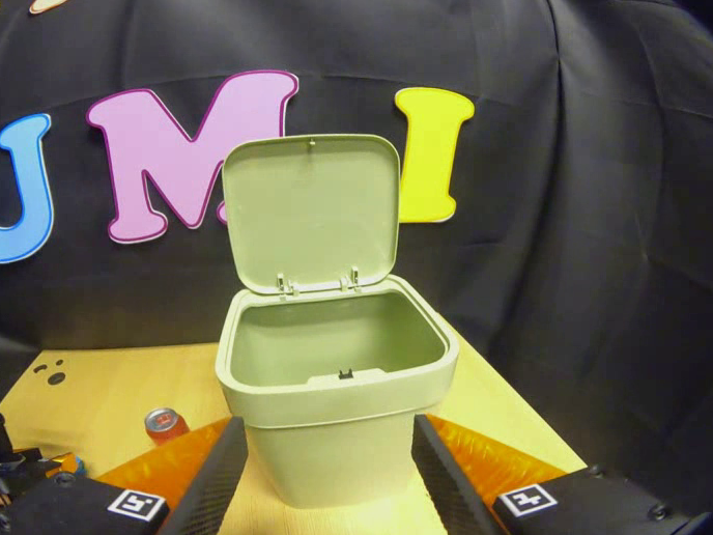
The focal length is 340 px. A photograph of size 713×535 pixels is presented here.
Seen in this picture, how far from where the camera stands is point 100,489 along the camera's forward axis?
50mm

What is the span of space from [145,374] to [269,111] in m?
0.66

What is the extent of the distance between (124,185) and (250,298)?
0.34m

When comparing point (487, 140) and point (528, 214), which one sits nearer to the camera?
point (487, 140)

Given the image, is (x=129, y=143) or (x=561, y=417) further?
(x=561, y=417)

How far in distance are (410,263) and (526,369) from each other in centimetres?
48.9

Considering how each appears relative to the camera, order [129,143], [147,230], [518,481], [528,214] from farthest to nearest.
[528,214]
[147,230]
[129,143]
[518,481]

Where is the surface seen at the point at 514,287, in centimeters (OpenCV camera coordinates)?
(41.5, 5.5, 80.0)

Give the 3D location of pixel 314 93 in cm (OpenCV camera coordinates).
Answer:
(-6.0, -32.1, 47.0)

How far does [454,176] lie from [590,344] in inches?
21.09

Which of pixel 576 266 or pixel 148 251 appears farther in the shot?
pixel 576 266

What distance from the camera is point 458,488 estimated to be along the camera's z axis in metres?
0.08

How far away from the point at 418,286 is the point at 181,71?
2.220 feet

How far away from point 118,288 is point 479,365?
2.533 ft

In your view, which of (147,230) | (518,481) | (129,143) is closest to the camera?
(518,481)

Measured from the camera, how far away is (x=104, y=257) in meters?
0.50

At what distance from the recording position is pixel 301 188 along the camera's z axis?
1.119ft

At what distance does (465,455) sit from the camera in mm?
97

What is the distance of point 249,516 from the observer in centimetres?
30.7

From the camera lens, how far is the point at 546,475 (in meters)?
0.07

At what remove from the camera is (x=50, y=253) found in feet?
1.45

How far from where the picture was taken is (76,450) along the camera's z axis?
1.104 ft

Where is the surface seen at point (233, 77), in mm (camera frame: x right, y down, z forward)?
(-182, -343, 416)
